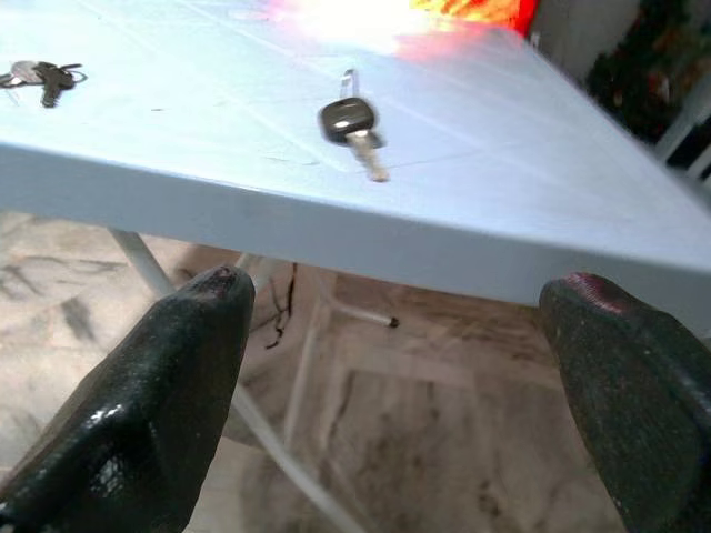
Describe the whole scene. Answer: A pale tabletop holds a key with a dark head near the middle and a small bunch of keys at the left, with a bright reddish-orange glow at the far edge. Below the table are light-coloured tubular legs and a marbled floor. Two dark gripper fingers reach in from the lower left and lower right.
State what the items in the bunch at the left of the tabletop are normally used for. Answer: They are keys, which are normally used for opening and closing locks.
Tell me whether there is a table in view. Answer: Yes, a table with a pale top is in view.
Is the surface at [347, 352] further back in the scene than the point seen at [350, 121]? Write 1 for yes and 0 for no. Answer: 1
